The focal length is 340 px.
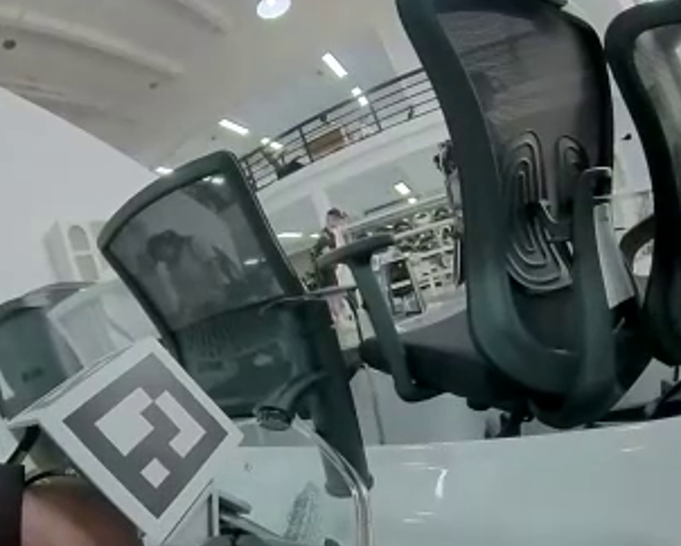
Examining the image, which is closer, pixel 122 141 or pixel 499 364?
pixel 499 364

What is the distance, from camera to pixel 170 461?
103 mm

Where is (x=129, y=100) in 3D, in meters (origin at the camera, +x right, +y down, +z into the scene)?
(-3.109, -2.970, 4.736)

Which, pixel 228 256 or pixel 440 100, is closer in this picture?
pixel 440 100

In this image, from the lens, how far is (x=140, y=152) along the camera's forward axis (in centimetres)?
534.7

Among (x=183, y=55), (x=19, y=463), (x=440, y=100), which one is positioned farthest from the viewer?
(x=183, y=55)

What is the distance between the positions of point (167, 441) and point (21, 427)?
6.5 cm

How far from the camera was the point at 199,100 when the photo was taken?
5.553m

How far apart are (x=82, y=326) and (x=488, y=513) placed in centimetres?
125.7

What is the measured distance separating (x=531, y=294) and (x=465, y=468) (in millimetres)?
367

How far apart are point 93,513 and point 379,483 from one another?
0.256 meters

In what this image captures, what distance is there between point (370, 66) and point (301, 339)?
674.6 cm

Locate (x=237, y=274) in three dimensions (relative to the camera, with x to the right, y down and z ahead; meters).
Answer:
(-0.229, -0.003, 0.759)

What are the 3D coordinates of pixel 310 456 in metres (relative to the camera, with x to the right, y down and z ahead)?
(-0.027, 0.205, 0.349)

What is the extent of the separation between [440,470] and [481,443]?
0.050 m

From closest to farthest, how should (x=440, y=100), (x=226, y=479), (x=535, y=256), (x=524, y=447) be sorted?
(x=524, y=447)
(x=226, y=479)
(x=440, y=100)
(x=535, y=256)

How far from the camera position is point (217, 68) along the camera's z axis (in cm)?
537.0

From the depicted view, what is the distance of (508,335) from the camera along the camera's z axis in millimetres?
502

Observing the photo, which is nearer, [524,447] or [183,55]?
[524,447]

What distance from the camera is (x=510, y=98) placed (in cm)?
52.1

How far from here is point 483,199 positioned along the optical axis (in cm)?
52.0

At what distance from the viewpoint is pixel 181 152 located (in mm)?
5853

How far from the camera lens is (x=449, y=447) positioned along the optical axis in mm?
306
